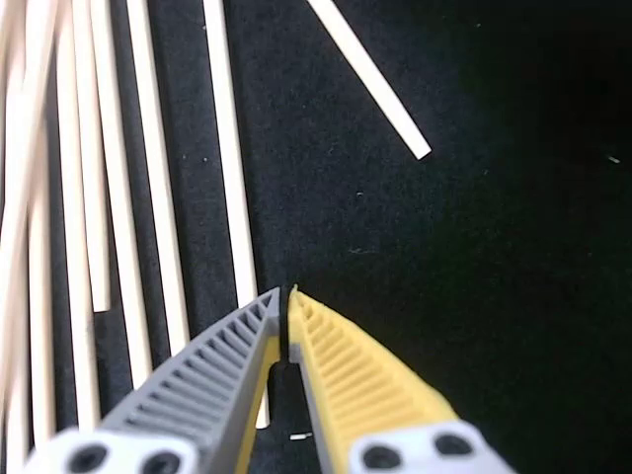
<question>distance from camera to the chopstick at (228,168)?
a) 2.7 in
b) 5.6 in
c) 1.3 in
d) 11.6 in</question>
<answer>b</answer>
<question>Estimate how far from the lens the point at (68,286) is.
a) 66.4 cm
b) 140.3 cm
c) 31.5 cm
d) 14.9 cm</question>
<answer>d</answer>
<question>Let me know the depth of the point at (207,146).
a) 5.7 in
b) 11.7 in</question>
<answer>a</answer>
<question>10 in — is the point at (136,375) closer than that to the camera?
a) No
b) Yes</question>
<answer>b</answer>
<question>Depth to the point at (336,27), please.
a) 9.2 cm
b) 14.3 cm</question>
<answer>b</answer>
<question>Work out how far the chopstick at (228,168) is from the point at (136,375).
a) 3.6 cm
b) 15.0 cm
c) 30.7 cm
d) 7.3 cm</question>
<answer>d</answer>
